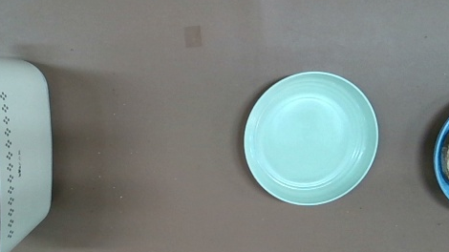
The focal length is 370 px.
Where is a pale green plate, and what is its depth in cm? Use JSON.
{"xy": [311, 129], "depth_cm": 55.7}
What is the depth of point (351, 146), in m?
0.559
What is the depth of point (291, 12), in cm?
53.9
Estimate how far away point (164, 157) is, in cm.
56.6
